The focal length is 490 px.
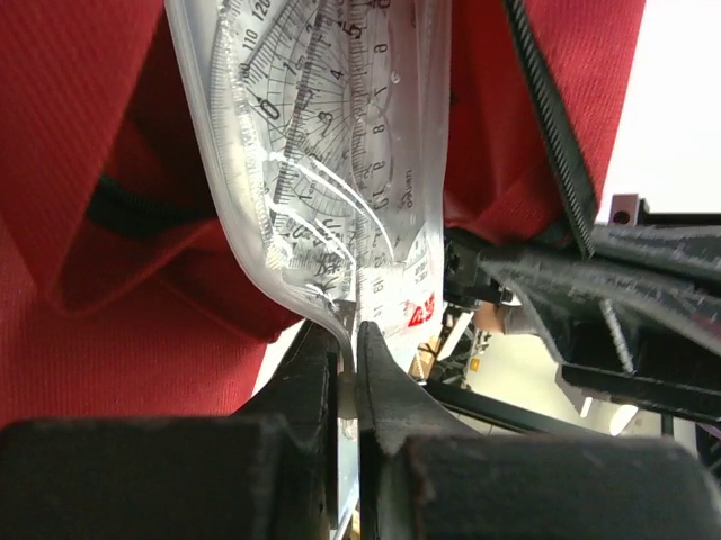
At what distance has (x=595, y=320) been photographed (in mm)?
161

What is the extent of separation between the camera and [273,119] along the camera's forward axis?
10.9 cm

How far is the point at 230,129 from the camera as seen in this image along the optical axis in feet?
0.338

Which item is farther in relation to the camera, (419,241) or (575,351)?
(575,351)

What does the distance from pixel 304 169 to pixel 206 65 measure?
31mm

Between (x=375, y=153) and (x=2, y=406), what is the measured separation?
101 millimetres

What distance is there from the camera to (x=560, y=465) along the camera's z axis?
0.032 meters

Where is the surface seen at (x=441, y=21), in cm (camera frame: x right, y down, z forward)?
(1.9, -5.9, 11.5)

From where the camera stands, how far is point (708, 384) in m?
0.151

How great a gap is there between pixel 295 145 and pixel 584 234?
73 millimetres

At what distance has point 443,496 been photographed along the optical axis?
3.1 cm

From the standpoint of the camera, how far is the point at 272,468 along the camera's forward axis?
33mm

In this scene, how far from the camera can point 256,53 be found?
0.336ft

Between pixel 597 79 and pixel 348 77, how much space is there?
53 mm

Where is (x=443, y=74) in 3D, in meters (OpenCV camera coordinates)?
(0.020, -0.048, 0.120)

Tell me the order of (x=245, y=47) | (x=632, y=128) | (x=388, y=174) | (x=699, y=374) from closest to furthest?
(x=245, y=47), (x=388, y=174), (x=699, y=374), (x=632, y=128)

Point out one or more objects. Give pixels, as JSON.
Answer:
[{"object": "clear packet", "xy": [336, 146]}]

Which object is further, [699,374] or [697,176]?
[697,176]
